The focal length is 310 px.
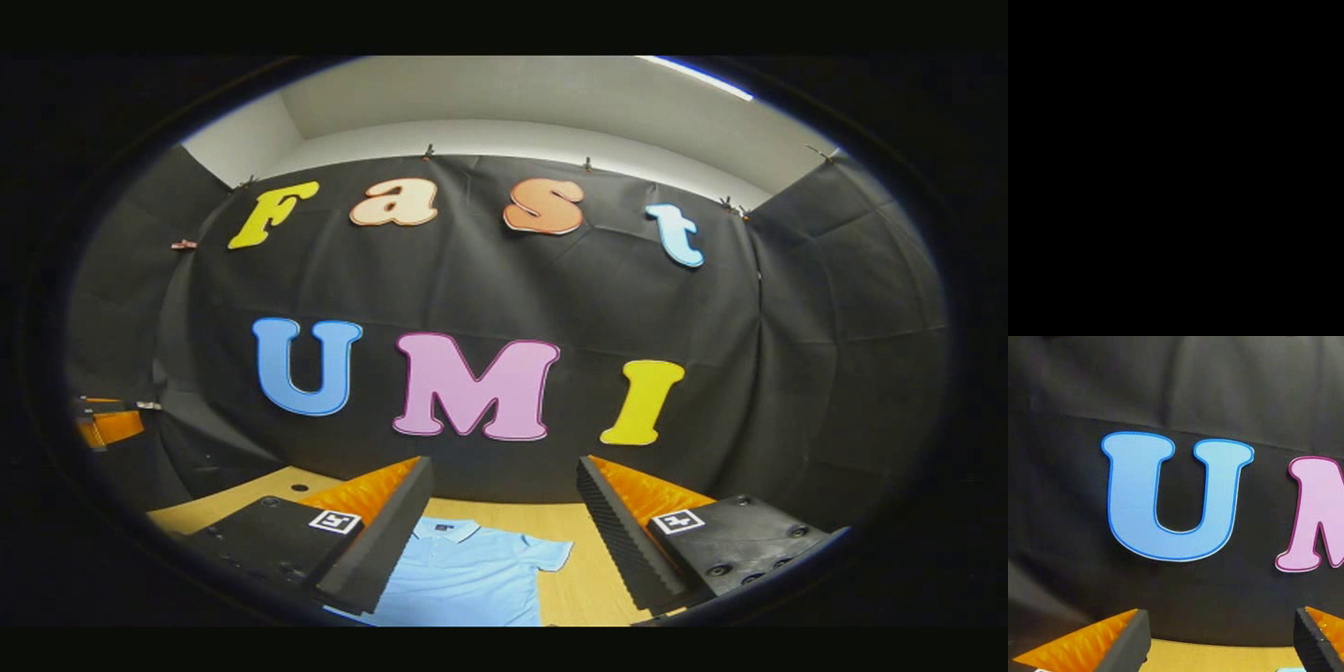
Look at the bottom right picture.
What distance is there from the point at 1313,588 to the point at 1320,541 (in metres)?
0.152

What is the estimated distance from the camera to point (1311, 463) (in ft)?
2.116

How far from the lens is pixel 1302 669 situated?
2.087ft

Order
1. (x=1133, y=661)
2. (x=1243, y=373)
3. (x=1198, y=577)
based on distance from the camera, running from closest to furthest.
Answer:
(x=1133, y=661) → (x=1243, y=373) → (x=1198, y=577)

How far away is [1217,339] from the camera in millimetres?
626

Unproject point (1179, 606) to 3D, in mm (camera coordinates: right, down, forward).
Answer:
(-1, 306, 759)

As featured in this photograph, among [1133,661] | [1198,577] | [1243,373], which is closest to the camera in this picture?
[1133,661]

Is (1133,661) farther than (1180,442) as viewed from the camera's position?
No

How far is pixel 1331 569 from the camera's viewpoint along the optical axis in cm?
68.6

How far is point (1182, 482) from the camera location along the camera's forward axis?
26.73 inches

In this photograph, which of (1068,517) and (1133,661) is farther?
(1068,517)

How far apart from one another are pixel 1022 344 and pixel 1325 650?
3.096 feet

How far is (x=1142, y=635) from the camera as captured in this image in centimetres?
14.4

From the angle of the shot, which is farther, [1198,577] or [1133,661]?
[1198,577]

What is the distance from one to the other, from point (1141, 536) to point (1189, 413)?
33.6 centimetres

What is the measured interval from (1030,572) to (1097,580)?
20.3 cm

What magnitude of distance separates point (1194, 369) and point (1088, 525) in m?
0.488

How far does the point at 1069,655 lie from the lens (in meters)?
0.103

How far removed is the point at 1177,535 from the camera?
694mm

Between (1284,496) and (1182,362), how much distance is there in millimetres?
431

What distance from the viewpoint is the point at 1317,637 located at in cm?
11.0

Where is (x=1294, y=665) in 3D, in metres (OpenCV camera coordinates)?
(0.295, 0.514, 0.678)

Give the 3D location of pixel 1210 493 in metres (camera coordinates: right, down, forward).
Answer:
(0.075, -0.027, 0.671)
